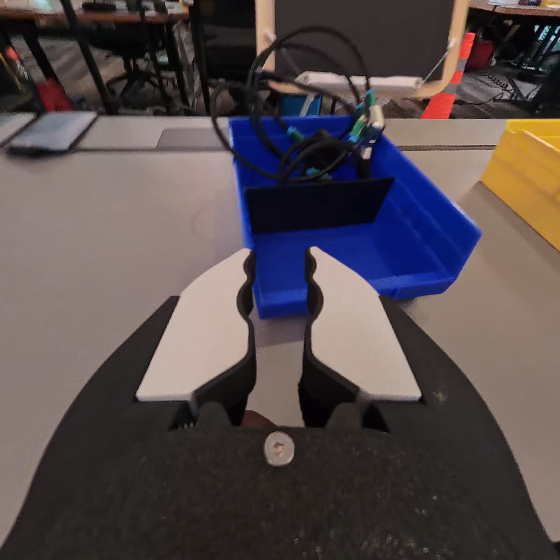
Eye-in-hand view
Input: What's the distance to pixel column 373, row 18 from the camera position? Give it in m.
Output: I'd say 0.386 m.
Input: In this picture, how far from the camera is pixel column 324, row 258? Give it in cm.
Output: I'd say 11.5 cm.
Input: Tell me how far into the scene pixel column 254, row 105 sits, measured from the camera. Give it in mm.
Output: 349 mm from the camera.
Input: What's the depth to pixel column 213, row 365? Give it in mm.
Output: 70 mm, roughly.
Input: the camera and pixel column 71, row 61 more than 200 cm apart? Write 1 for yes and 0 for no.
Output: 1
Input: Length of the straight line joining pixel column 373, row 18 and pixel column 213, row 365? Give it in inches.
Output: 22.1 in
